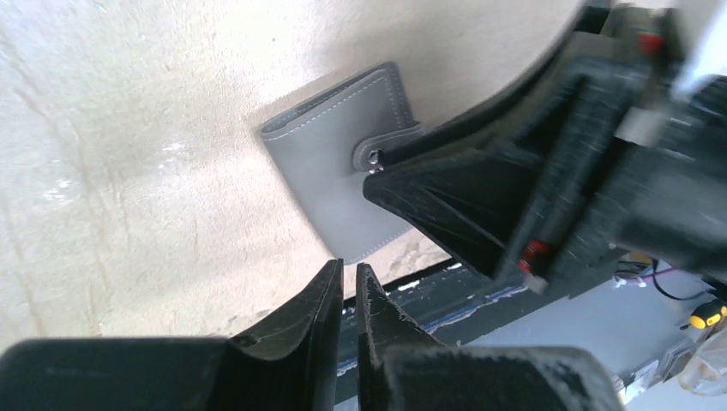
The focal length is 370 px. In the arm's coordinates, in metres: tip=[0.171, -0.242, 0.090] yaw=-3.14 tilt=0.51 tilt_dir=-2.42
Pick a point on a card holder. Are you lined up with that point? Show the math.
Card holder: pixel (359, 111)
Where the gripper would land: (302, 190)
Gap right in the picture ≈ 0.034 m
Gap up in the picture ≈ 0.042 m
Picture right, in the arm's axes = (cos(yaw), sin(yaw)) = (cos(-3.14), sin(-3.14)) = (-1.000, -0.002)
Picture up, in the arm's axes = (-sin(yaw), cos(yaw)) = (0.002, -1.000)
Move = gap right × picture right + gap up × picture up = 0.034 × (-1.000, -0.002) + 0.042 × (0.002, -1.000) = (-0.034, -0.042) m
New position = tip + move = (0.171, -0.242) + (-0.034, -0.042) = (0.137, -0.284) m
Distance to move = √((-0.034)² + (-0.042)²) = 0.054 m
Lined up (within 0.02 m)? 0.054 ≥ 0.02, so no
